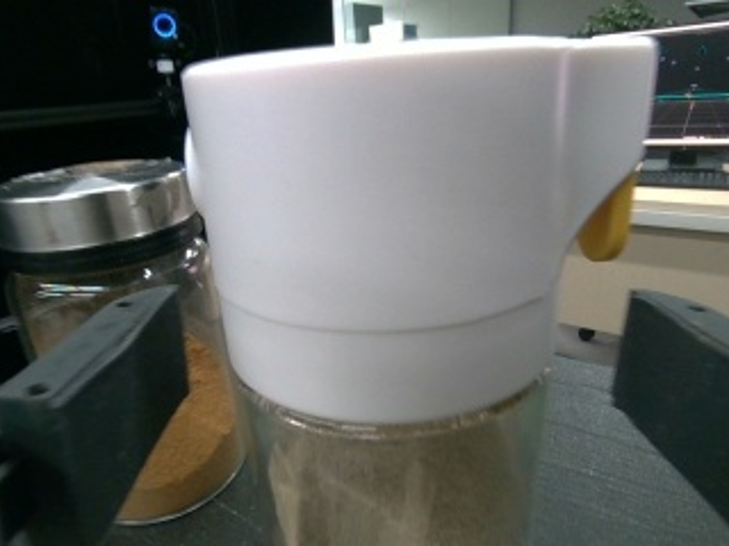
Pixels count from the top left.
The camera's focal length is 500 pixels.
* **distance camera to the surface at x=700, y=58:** 148.1cm.
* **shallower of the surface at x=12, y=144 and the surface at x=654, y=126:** The surface at x=12, y=144.
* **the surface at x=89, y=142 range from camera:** 114.4cm.
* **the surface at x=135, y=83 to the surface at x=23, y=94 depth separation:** 17.5cm.
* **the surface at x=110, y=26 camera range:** 110.2cm.
